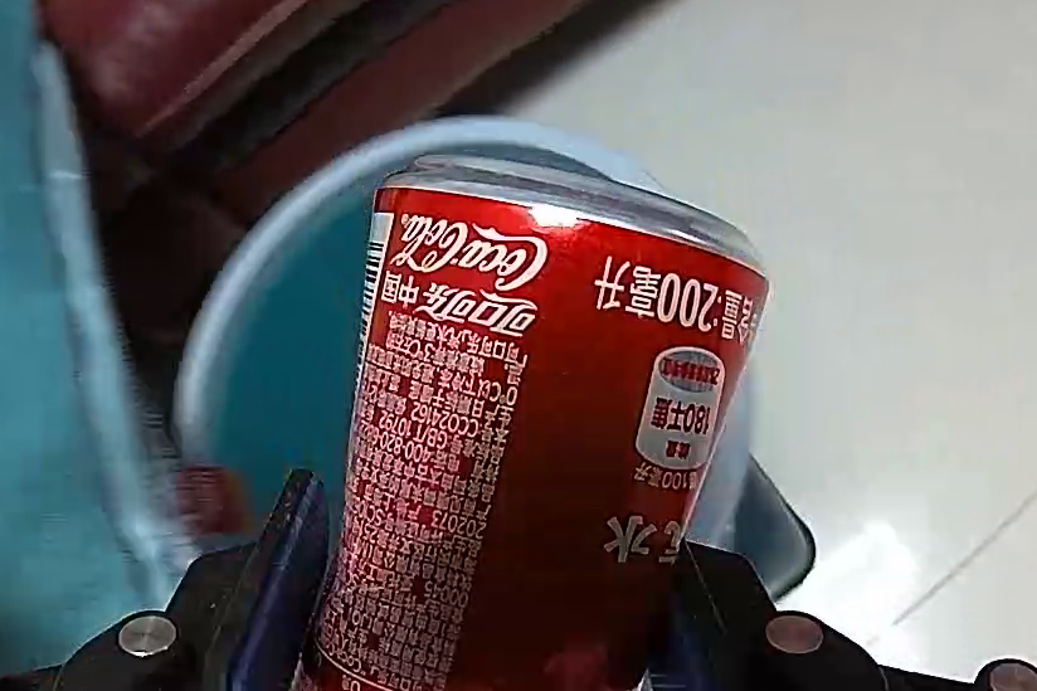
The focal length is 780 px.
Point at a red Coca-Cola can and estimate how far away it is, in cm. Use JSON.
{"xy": [558, 334], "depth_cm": 7.9}
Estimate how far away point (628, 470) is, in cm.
8.1
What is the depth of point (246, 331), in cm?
33.1
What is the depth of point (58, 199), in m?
0.358
